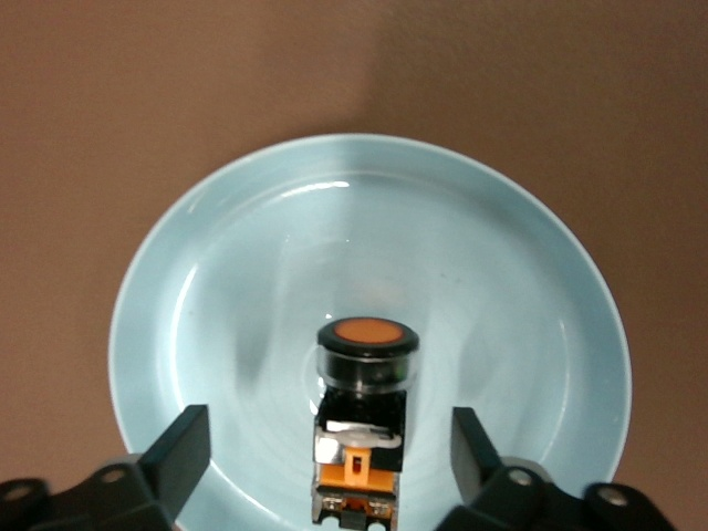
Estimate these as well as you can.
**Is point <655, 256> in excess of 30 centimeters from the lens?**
Nope.

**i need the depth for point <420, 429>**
Approximately 17 centimeters.

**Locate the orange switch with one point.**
<360, 431>

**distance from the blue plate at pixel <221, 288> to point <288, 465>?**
Approximately 8 centimeters.

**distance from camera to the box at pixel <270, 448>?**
I don't see any box in this image.

